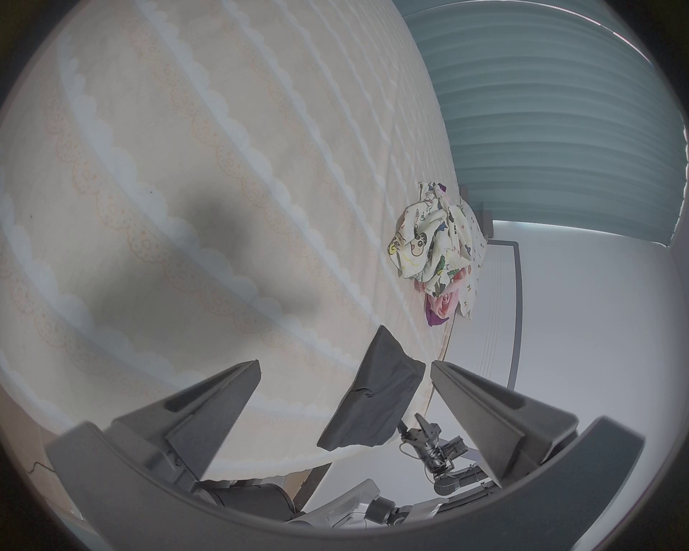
Prompt: I want to know how far the spot at (x=184, y=188) is from the camera.
Response: It's 8.6cm away.

Prompt: For this image, determine the depth of the spot at (x=285, y=238).
Response: About 15.0cm from the camera.

Prompt: What's the z-distance of the spot at (x=306, y=298) from the camera?
Response: Around 17.5cm.

Prompt: How far into the scene is the spot at (x=417, y=408), counting from the camera?
Response: Roughly 70.5cm.

